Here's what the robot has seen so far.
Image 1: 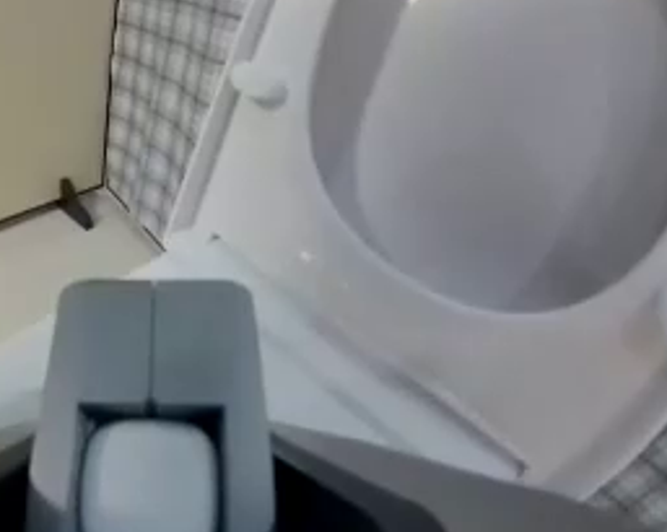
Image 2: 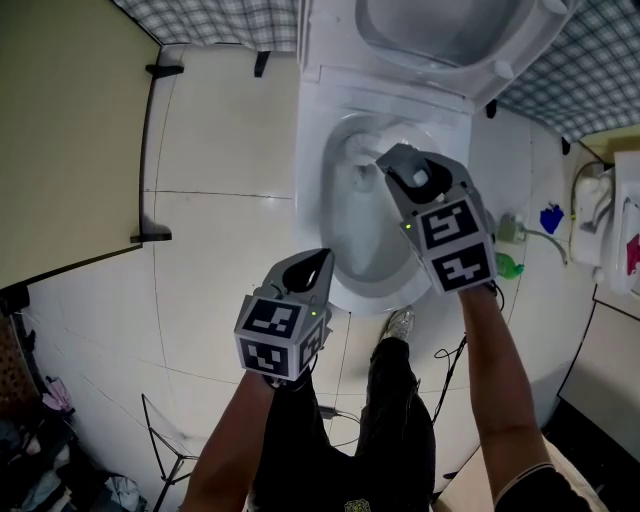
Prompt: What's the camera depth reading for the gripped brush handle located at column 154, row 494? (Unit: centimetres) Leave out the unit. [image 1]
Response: 6

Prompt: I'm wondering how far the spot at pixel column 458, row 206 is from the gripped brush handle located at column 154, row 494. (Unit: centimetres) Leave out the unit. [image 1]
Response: 27

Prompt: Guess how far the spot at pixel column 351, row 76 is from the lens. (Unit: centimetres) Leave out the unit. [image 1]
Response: 28

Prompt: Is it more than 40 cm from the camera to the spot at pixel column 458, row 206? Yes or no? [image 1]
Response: No

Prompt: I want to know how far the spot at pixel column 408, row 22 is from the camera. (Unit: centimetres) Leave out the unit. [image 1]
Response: 27

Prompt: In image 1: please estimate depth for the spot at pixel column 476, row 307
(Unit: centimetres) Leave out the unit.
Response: 25

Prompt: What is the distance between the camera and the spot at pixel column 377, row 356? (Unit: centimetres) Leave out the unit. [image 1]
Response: 30

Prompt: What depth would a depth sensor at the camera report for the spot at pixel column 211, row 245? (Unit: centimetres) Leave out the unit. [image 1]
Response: 33

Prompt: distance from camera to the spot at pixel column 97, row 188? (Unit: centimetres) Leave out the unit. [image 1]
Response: 98

